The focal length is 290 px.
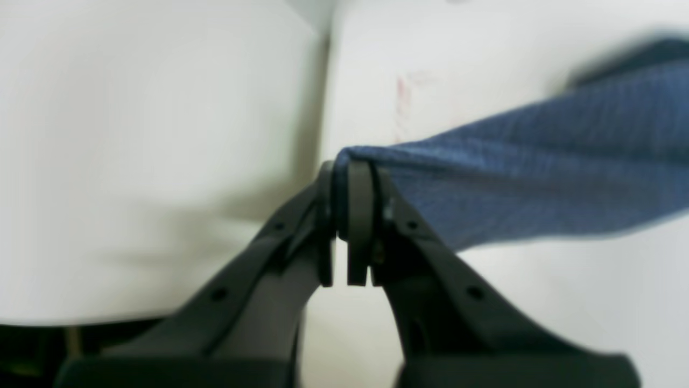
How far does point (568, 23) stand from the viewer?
1.065 feet

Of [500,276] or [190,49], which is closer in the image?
[500,276]

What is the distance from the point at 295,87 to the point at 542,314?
531 millimetres

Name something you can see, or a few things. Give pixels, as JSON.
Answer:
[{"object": "T-shirt", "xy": [539, 173]}]

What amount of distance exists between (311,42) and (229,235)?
0.425 meters

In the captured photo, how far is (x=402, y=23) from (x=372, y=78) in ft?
0.333

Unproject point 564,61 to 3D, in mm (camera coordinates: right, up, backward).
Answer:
(237, 149, -319)

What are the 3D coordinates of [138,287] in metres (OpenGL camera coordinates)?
(-0.301, -0.128, -0.411)

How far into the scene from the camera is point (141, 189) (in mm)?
403

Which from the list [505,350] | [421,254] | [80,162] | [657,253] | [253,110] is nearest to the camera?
[505,350]

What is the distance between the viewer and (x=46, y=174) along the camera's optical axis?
331mm

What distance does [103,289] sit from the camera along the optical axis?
1.248 ft

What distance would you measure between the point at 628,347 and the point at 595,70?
263 millimetres

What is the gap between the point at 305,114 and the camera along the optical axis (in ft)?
1.935

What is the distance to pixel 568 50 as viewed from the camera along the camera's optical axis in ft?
1.046

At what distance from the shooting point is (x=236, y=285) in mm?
64

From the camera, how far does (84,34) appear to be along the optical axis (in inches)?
13.93

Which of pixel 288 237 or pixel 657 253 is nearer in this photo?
pixel 288 237
